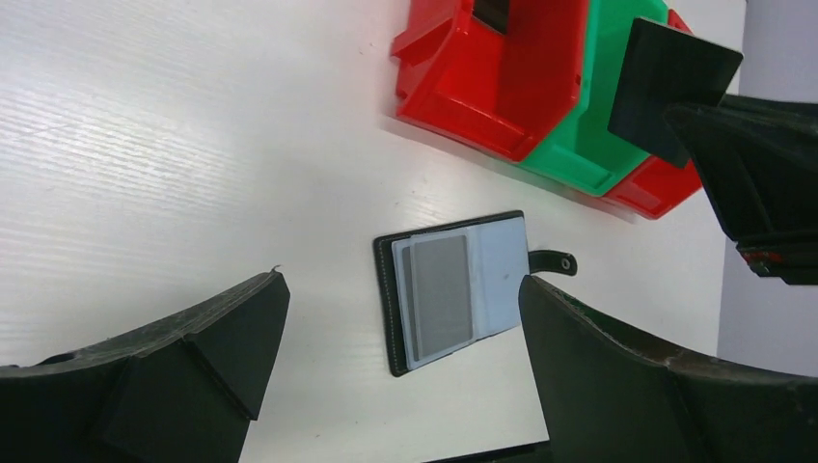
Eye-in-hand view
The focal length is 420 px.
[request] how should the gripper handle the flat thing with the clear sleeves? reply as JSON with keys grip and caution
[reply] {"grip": "pinch lightly by the black edge", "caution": "avoid creasing or snagging the clear sleeves"}
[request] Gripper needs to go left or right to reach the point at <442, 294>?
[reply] In this image, the point at <442, 294> sits on the gripper's right.
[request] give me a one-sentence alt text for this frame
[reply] A black wallet-like holder with clear sleeves lies open on a pale surface near red and green plastic bins, with dark gripper parts at the edges.
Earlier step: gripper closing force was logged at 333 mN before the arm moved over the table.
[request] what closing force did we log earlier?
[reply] 333 mN
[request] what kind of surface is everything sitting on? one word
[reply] Table
